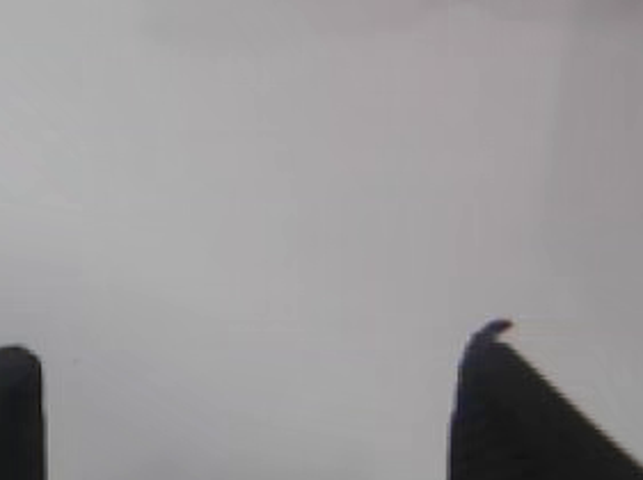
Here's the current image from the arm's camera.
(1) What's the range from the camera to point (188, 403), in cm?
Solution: About 31.9 cm from the camera.
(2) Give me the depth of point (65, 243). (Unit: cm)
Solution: About 31.1 cm from the camera.
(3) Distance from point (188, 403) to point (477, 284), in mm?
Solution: Estimated: 92 mm.
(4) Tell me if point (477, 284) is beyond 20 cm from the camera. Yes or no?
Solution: yes
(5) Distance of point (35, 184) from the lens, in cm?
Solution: About 31.0 cm from the camera.
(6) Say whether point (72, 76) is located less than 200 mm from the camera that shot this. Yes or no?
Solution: no
